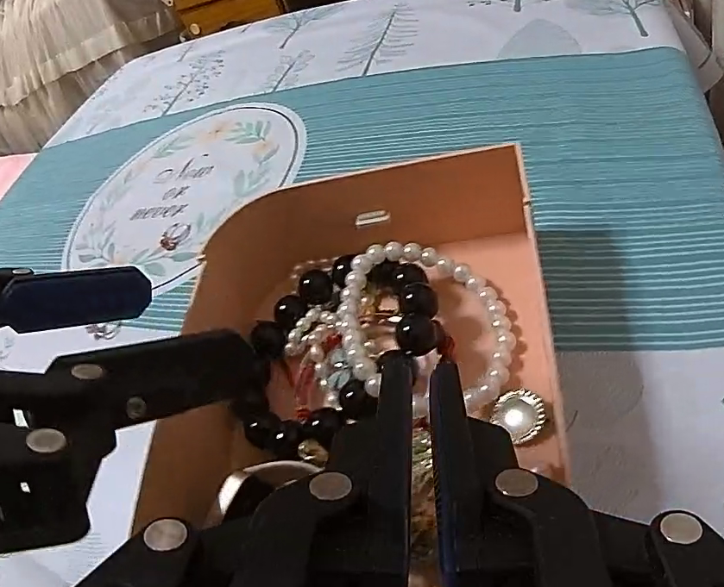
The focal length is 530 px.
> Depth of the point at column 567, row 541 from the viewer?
6 centimetres.
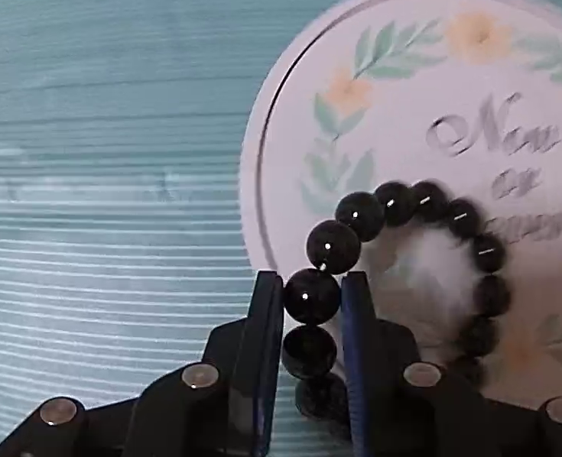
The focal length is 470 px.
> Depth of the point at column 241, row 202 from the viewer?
17 centimetres.
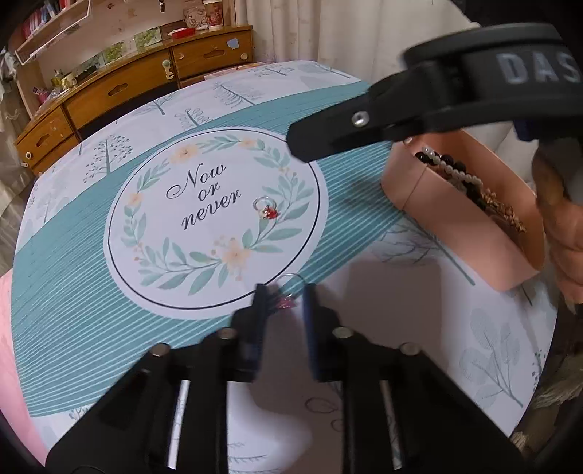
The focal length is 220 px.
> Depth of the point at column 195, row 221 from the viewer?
16 centimetres.
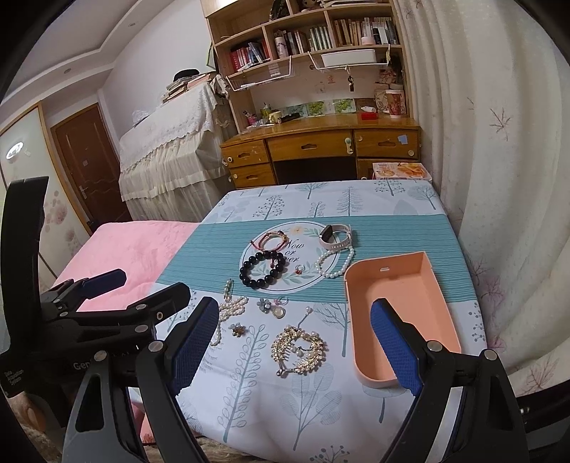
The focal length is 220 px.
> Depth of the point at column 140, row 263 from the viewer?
79 centimetres.
